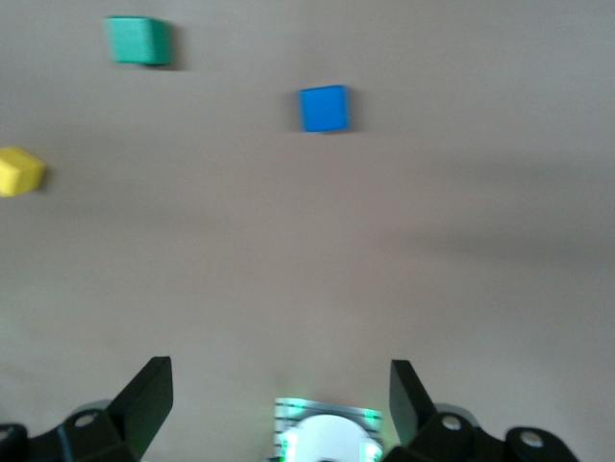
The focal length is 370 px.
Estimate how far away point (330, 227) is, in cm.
54.1
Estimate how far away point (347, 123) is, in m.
0.45
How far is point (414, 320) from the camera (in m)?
0.59
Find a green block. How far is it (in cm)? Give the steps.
Pixel: (139, 38)
Opposite edges: (108, 39), (170, 39)
Apparent span = 170 - 108 = 62 px
Real span ≈ 7.1 cm
Depth = focal length · real span / apparent span = 370 · 7.1 / 62 = 42.4 cm
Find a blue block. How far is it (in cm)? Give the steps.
Pixel: (323, 105)
Opposite edges: (301, 111), (347, 106)
Apparent span = √((347 - 301)² + (111 - 106)²) = 46 px
Real span ≈ 5.4 cm
Depth = focal length · real span / apparent span = 370 · 5.4 / 46 = 43.4 cm
